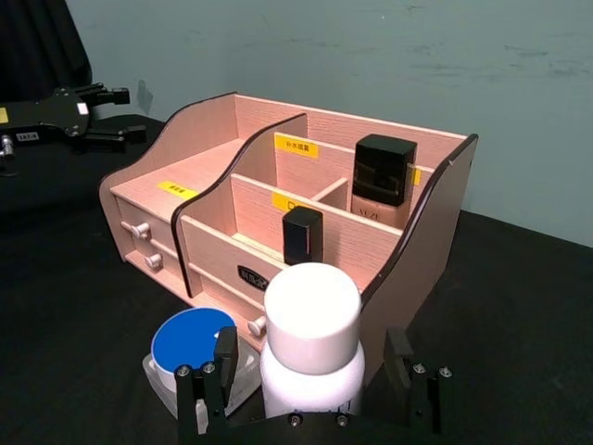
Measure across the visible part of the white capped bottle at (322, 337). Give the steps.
Real size ~ 3.4 cm
Edge pixels: (266, 341), (358, 336)
Apparent size = sqrt((358 - 266)**2 + (341 - 336)**2) = 92 px
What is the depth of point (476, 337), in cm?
28.8
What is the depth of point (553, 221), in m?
0.413
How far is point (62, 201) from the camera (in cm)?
50.3
